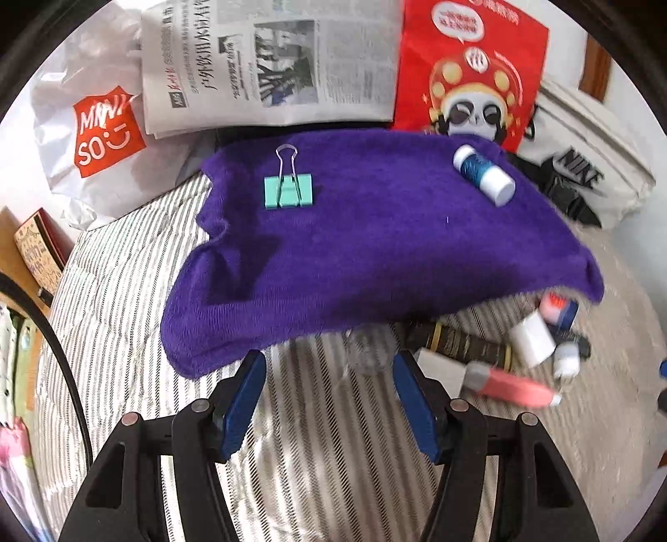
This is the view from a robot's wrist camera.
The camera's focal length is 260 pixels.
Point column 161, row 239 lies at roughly 20.4 centimeters from the camera.
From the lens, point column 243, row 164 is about 21.7 centimeters away.
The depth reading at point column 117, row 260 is 19.1 centimeters.
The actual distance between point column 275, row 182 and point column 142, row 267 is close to 14.3 centimeters.
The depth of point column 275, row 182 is 20.5 centimeters.
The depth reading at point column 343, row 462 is 11.3 centimeters.
